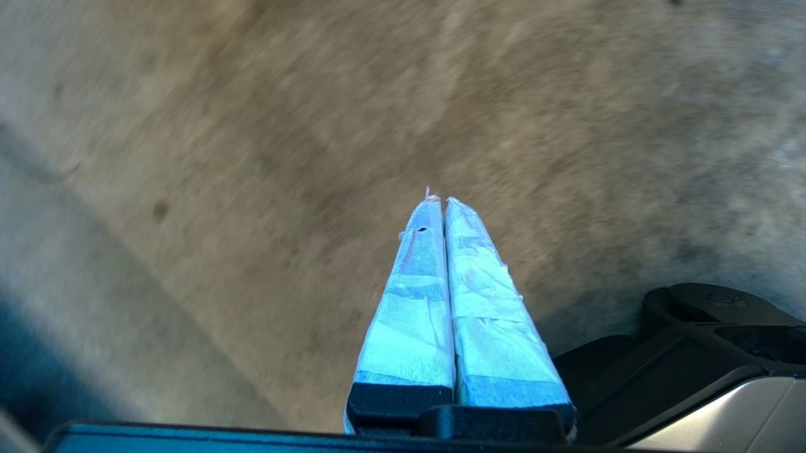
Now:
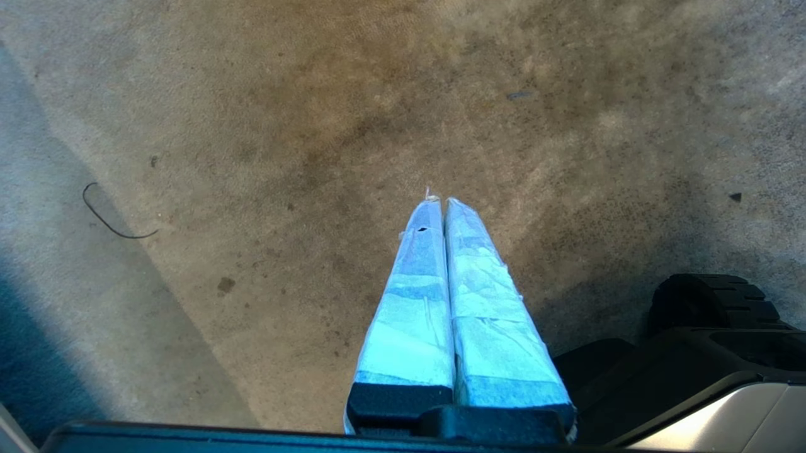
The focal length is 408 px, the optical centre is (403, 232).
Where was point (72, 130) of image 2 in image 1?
out of view
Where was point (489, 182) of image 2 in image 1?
[403, 40]
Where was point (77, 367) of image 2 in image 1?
[35, 328]
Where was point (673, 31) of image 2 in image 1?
out of view
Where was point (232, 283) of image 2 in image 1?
[166, 207]
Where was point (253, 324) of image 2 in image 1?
[197, 247]
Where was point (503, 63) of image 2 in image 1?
out of view
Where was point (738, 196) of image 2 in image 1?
out of view
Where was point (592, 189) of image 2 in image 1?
[516, 24]
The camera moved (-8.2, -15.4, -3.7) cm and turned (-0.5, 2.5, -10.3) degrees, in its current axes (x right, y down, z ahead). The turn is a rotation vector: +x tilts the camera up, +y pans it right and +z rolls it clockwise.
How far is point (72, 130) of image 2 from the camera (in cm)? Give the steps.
Match in image 1: out of view, so can't triangulate
Depth by eye ~ 47.6 cm
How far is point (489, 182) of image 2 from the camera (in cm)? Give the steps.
Match in image 1: (403, 40)
Lens distortion: small
Corrected for the turn = (403, 40) rotated by (0.5, -2.5, 10.3) degrees = (420, 37)
Parallax in y = 37 - 182 = -145 px
Pixels from centre = 37 - 232 = -195 px
Depth = (focal length * move down - pixels from centre * move ahead) / parallax = (408 * (-15.4) - (-195) * (-3.7)) / (-145) = (-6283.2 - 721.5) / (-145) = -7004.7 / (-145) = 48.3 cm
